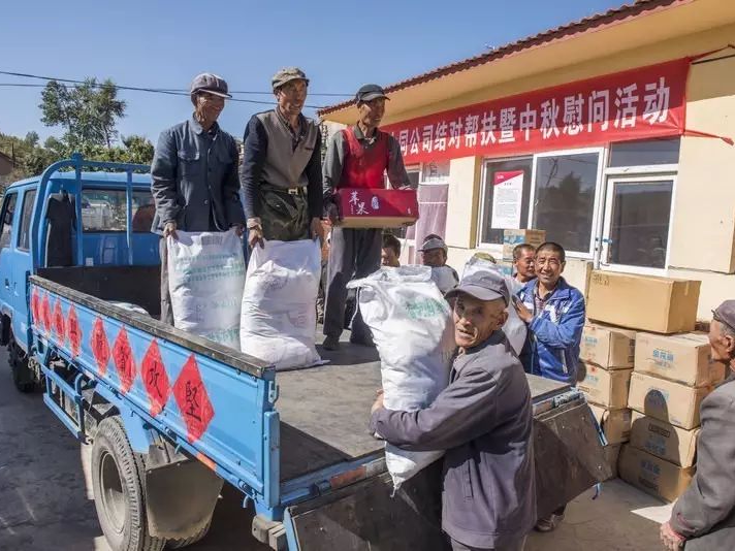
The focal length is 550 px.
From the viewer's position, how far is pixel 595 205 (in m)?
5.37

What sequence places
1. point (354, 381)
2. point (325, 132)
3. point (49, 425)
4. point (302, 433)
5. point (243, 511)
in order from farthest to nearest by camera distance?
point (325, 132), point (49, 425), point (243, 511), point (354, 381), point (302, 433)

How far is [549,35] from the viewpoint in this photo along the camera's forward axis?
15.6ft

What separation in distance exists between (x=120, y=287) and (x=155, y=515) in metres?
2.47

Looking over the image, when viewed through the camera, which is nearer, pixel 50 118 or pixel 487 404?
pixel 487 404

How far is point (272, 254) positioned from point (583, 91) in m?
4.05

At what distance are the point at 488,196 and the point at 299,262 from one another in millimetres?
4487

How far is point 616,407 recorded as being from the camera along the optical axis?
3.74 m

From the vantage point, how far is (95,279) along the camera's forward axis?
4.24m

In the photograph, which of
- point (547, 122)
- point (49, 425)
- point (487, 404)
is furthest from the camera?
point (547, 122)

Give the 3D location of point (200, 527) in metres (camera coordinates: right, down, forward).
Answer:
(-0.73, 1.10, 2.42)

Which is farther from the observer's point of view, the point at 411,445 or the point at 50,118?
the point at 50,118

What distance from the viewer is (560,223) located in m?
5.84

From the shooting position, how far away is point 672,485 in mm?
3511

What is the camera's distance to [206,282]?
2.86 metres

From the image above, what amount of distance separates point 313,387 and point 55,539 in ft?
5.61

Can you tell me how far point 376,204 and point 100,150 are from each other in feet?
68.1

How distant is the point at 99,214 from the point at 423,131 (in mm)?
4521

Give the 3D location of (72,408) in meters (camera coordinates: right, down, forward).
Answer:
(-1.88, 0.84, 3.54)

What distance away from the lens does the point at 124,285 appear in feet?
14.4

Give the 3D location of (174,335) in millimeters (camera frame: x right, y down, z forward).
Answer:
(-708, 222, 2038)

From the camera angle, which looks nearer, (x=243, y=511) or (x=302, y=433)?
(x=302, y=433)

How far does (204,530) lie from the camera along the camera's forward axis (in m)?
2.45
